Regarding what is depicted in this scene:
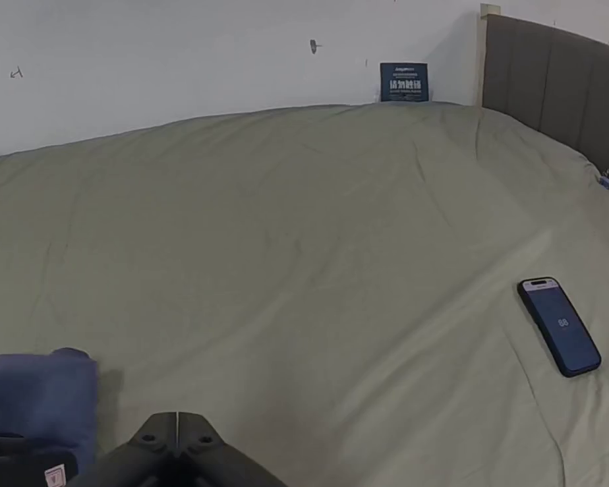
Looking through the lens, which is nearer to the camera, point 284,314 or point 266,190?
point 284,314

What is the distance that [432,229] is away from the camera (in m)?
0.575

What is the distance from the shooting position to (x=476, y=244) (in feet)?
1.791

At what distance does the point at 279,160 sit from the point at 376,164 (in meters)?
0.199

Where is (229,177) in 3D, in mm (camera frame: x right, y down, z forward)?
(-141, -128, 708)

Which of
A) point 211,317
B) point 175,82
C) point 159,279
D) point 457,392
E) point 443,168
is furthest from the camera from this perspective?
point 175,82

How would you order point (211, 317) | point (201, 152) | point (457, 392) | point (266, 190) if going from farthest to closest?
point (201, 152) > point (266, 190) > point (211, 317) > point (457, 392)

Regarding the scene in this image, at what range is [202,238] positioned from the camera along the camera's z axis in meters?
0.544

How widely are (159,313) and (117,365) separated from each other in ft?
0.284

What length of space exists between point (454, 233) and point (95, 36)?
3.630 ft

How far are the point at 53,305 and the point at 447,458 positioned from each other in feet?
1.635

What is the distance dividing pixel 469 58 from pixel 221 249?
1195 millimetres

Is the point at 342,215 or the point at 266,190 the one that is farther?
the point at 266,190

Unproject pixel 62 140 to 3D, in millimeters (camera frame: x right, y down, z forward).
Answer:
(-809, -375, 1069)

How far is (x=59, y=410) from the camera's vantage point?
23.2cm

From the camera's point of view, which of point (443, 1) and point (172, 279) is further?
point (443, 1)

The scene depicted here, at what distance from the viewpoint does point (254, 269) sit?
0.493m

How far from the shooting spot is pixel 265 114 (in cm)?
105.7

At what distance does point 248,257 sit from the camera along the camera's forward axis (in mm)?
511

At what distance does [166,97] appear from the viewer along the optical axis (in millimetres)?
1081

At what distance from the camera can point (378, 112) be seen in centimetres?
106.2

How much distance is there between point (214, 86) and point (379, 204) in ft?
2.454

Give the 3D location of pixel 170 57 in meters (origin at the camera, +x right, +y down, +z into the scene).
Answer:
(-0.377, -0.584, 1.014)
